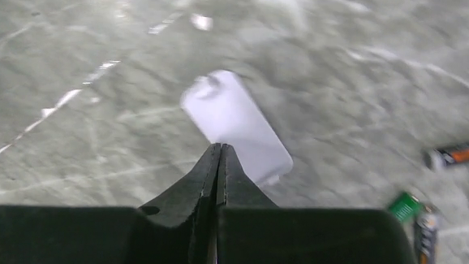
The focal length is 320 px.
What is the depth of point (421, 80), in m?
0.145
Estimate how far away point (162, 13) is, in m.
0.134
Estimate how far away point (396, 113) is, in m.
0.151
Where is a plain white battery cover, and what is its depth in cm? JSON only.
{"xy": [218, 102], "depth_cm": 14.8}
